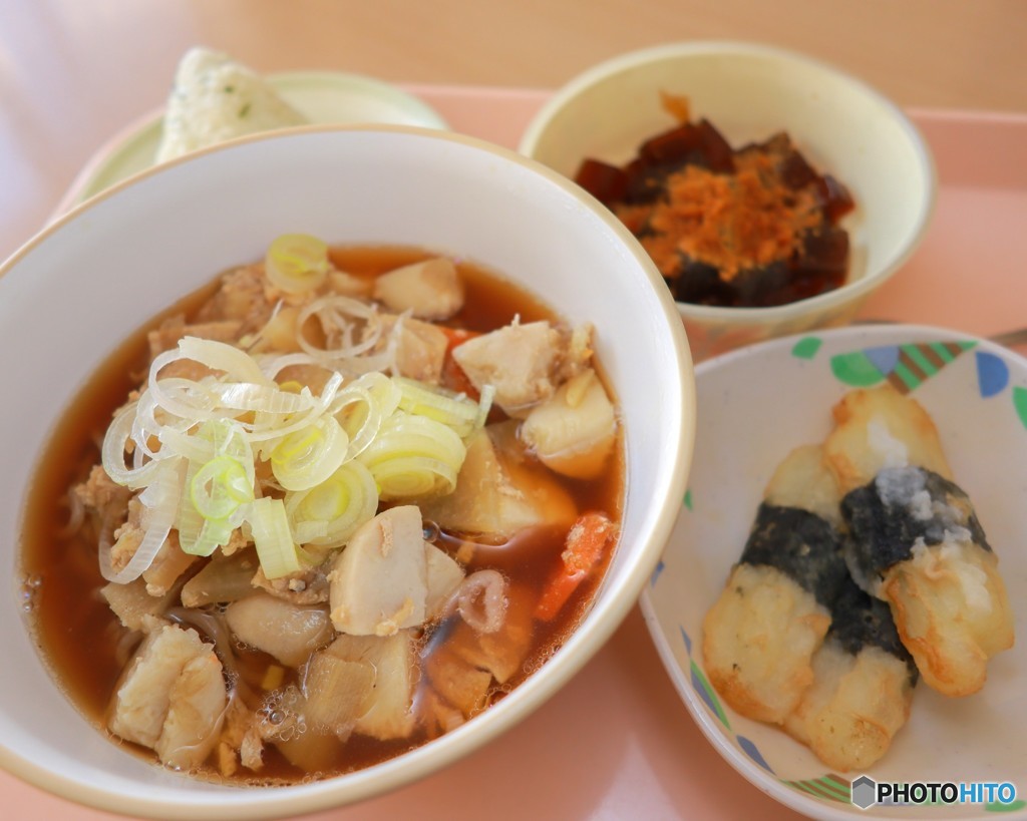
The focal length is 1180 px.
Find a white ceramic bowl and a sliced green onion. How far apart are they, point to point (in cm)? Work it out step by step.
White ceramic bowl: at (744, 118), depth ≈ 39.8 cm
Sliced green onion: at (154, 522), depth ≈ 26.1 cm
Gap in the image plane ≈ 20.0 cm
Depth gap = 39.8 − 26.1 = 13.7 cm
Distance = √(gap in the image plane² + depth gap²) = √(20.0² + 13.7²) = 24.2 cm
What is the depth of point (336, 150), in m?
0.295
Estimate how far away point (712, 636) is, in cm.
28.8
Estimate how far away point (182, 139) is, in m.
0.368
